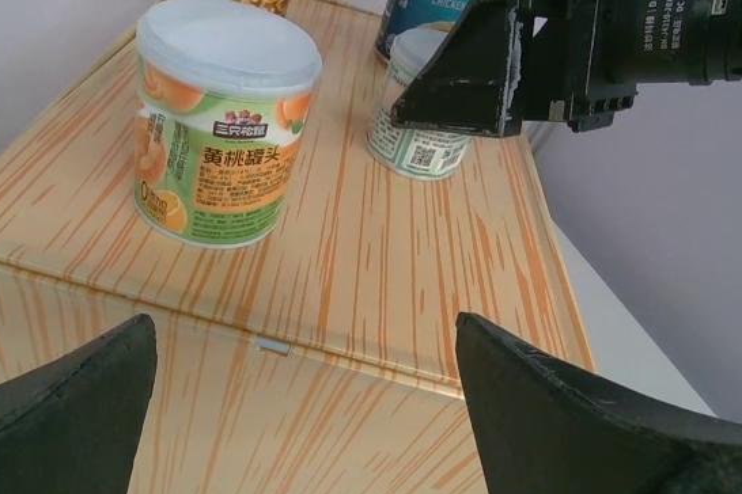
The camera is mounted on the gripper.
**If this photo were mirrored top-to-bottom, would the small pale-lidded can located at (412, 152) appear on the right or left of the orange-green can located at (228, 69)?**
Right

**Reading the scene left to right like a line of text, which comes first, the orange-green can located at (228, 69) or the small pale-lidded can located at (412, 152)?**
The orange-green can

**Would the small pale-lidded can located at (412, 152) need a longer hook than the orange-green can located at (228, 69) to pull it in to the camera?**
Yes

**If the small pale-lidded can located at (412, 152) and the orange-green can located at (228, 69) were lined up directly in front of the lens without changing how far each is from it, which would be at least partly hidden, the small pale-lidded can located at (412, 152) or the orange-green can located at (228, 69)?**
The small pale-lidded can

